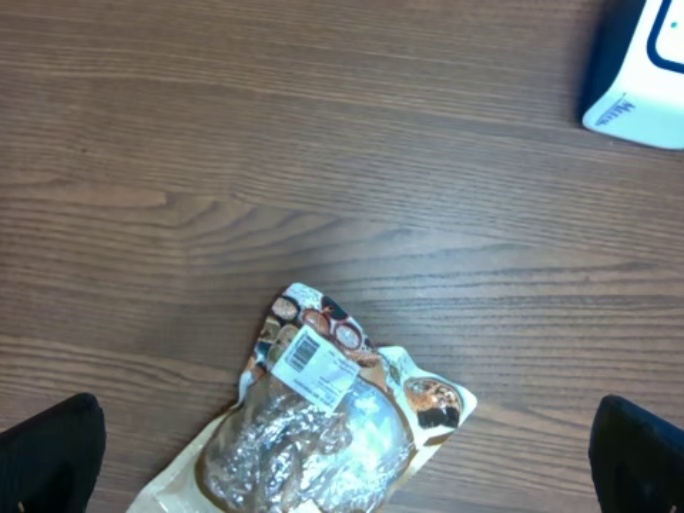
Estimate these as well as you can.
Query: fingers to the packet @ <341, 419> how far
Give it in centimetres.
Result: Estimated at 22.4 cm.
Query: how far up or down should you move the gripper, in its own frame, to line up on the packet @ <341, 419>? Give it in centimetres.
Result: Shift 15.9 cm down.
